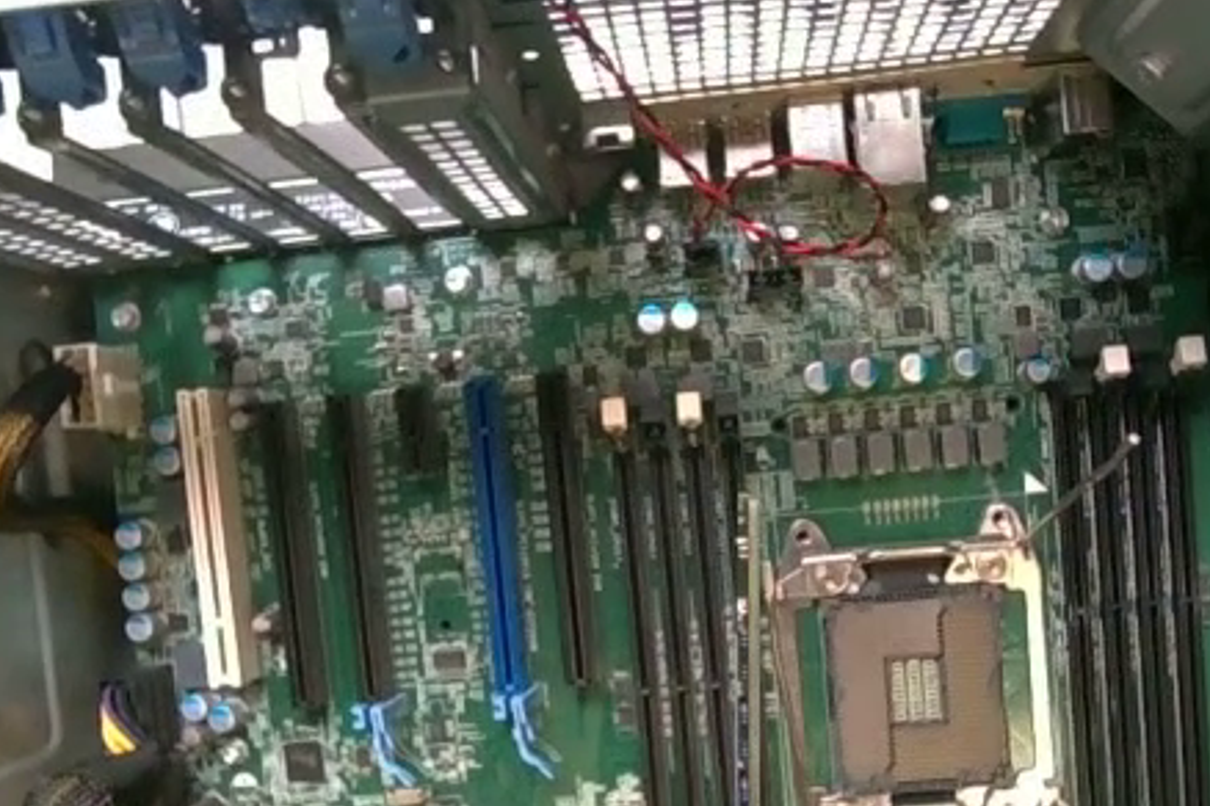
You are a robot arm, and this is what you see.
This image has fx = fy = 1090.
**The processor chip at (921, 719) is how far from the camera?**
12.4 inches

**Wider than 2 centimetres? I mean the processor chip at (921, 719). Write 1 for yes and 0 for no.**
1

